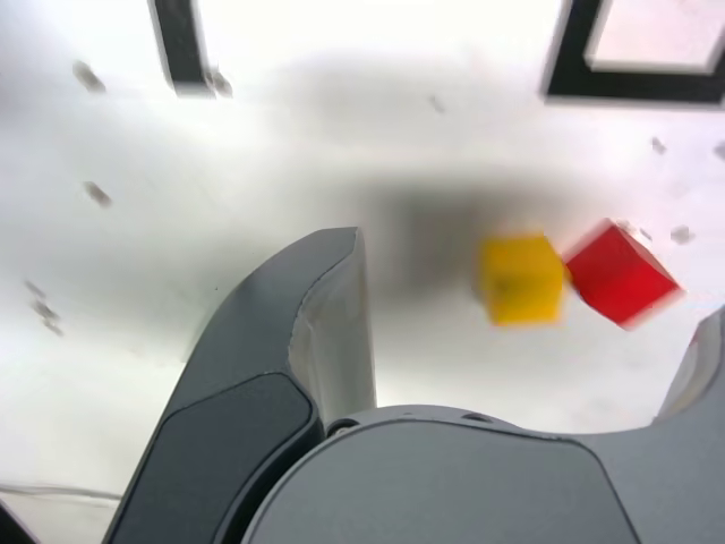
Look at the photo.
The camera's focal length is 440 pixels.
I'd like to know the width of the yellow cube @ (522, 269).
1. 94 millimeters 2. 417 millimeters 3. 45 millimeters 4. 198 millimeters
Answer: 3
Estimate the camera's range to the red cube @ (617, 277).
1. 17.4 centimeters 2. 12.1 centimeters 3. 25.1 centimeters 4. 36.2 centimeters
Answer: 3
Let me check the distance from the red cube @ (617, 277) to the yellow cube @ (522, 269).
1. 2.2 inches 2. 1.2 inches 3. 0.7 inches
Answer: 1
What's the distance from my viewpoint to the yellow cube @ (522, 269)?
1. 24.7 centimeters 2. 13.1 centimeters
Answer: 1
